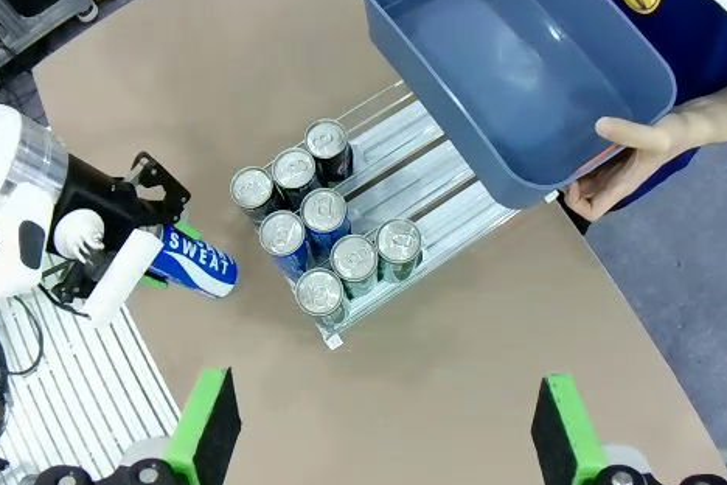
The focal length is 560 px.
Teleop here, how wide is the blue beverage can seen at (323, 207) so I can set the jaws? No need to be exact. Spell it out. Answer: five centimetres
